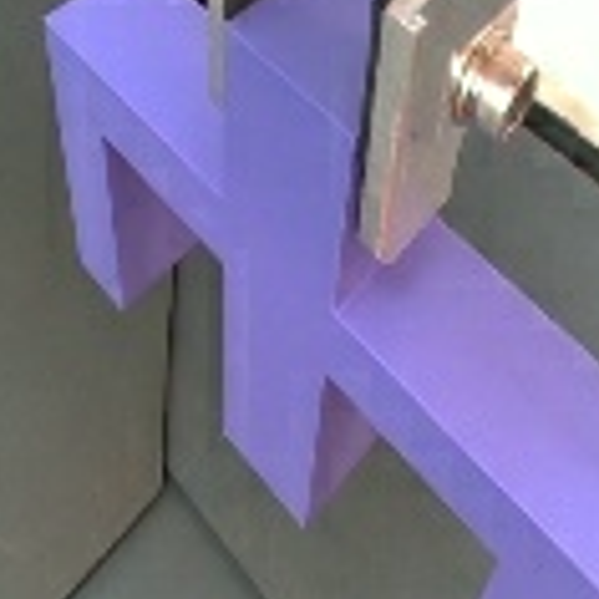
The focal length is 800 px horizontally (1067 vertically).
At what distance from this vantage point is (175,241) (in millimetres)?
247

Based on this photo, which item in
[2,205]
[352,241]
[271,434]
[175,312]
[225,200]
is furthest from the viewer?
[175,312]

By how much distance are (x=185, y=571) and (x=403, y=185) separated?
290 millimetres

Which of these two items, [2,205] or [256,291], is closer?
[256,291]

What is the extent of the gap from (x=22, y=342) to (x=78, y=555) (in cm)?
8.1

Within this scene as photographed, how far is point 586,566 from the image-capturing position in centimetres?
13.7

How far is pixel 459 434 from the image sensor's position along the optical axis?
0.148m

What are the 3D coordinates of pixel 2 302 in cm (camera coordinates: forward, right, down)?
(35.1, -13.3, 0.1)

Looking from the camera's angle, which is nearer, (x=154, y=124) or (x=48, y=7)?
(x=154, y=124)

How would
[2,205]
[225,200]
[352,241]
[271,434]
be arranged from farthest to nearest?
[2,205] → [271,434] → [225,200] → [352,241]

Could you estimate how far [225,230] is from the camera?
0.176m

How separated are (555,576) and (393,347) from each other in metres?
0.043

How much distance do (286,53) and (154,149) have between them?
0.173 ft

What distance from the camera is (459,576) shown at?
1.090 feet

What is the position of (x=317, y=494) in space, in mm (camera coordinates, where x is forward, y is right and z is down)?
(206, 4, 38)

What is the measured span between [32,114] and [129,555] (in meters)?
0.166

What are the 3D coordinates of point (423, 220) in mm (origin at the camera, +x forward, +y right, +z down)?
(143, 22, -11)

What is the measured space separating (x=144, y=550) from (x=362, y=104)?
29.7 centimetres

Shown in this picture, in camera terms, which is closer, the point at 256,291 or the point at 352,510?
the point at 256,291

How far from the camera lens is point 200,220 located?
182mm

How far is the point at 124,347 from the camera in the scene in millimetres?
386

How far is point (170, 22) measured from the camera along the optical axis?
0.200 m

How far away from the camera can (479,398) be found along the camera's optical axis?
0.499 feet
